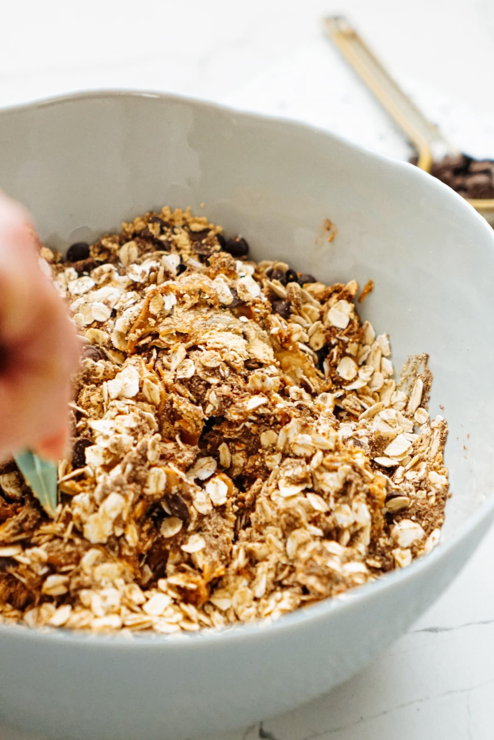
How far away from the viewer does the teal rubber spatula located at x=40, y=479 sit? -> Approximately 478 millimeters.
